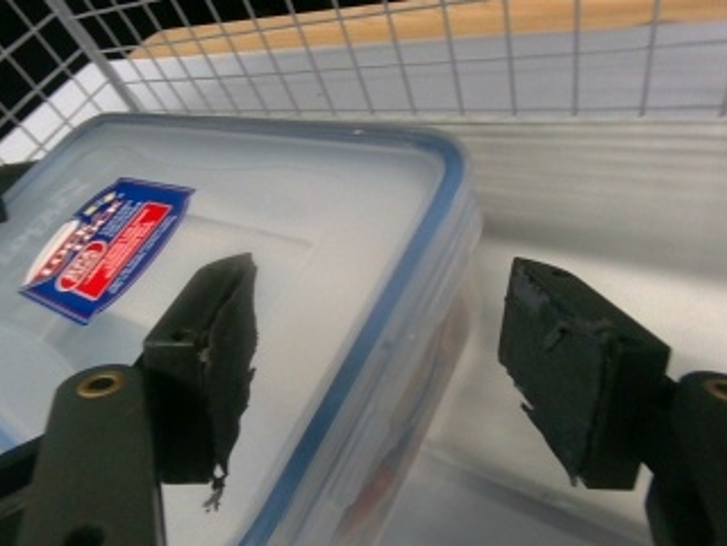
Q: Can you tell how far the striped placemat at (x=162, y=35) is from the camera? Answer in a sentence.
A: This image doesn't seem to have a striped placemat in it.
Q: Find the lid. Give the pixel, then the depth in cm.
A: (x=191, y=249), 15.3 centimeters
